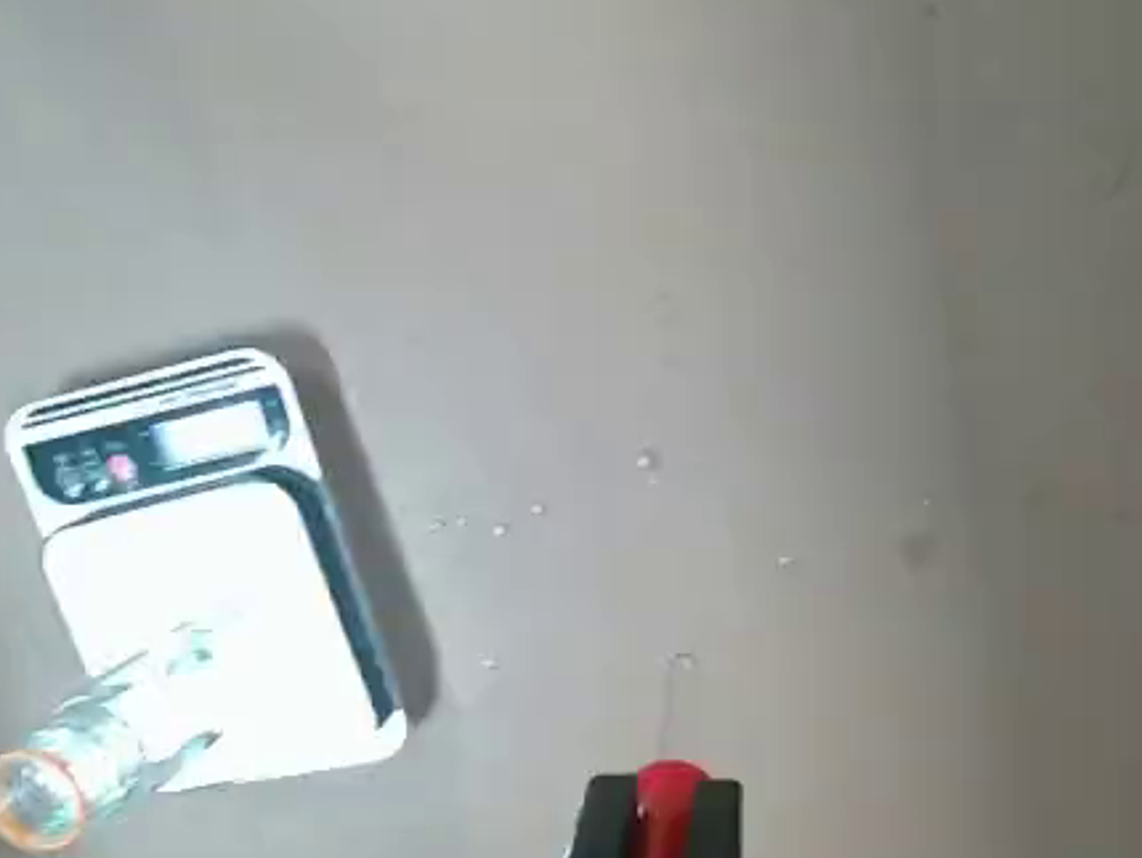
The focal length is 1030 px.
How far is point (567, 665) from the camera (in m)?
0.49
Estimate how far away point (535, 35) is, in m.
0.42
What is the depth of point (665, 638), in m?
0.48
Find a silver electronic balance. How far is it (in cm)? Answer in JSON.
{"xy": [176, 487], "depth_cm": 47.2}
